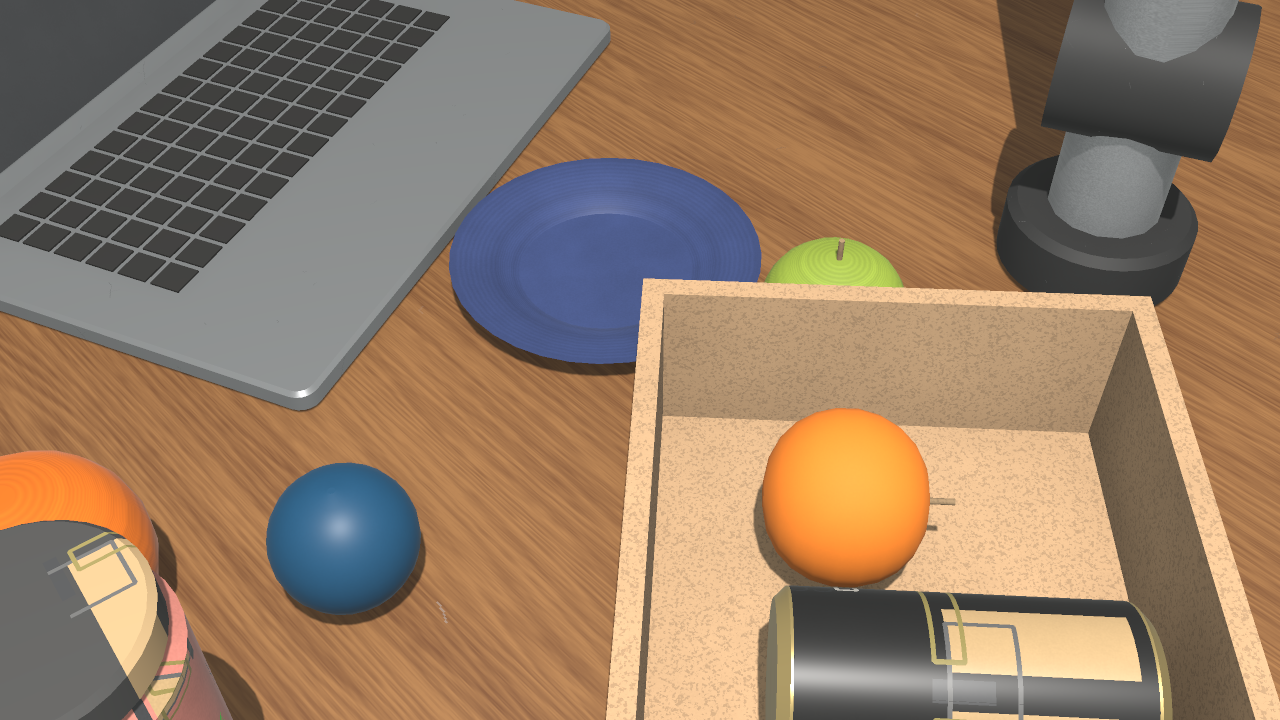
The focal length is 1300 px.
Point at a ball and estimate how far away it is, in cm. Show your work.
Position in the image: (343, 538)
Opposite edges: (266, 539), (420, 539)
Apparent size = 420 - 266 = 154 px
Physical size: about 5.5 cm
Distance from the camera = focal length * physical size / apparent size = 1300 * 5.5 / 154 = 46.4 cm
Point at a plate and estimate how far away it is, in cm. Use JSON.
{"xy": [593, 253], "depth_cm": 63.9}
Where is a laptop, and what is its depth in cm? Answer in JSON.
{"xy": [257, 167], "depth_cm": 67.5}
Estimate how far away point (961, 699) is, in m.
0.401
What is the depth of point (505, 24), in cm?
77.2
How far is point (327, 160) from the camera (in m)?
0.680
